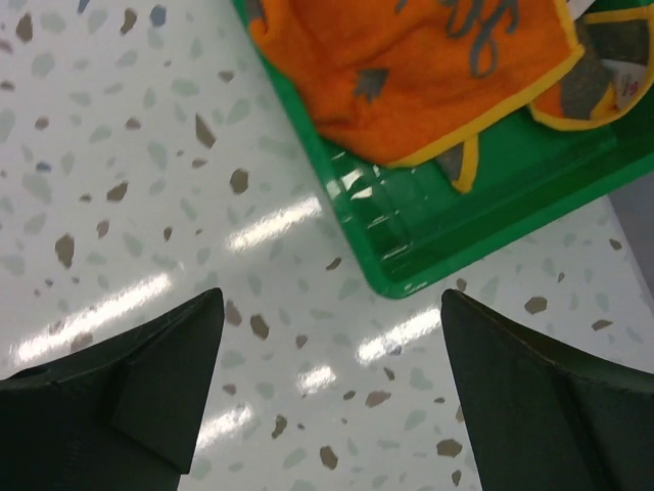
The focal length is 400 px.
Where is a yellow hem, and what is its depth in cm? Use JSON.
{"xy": [527, 94], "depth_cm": 28.7}
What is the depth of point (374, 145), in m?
0.29
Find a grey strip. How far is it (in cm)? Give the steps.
Pixel: (620, 41)
Edge pixels: (618, 23), (618, 60)
Size in the image = 60 - 23 = 37 px
True size ≈ 2.4 cm
Depth = focal length * true size / size in the image = 400 * 2.4 / 37 = 25.9 cm
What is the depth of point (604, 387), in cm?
6.0
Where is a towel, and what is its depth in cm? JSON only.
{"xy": [399, 79], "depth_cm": 28.6}
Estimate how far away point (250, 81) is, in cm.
30.2
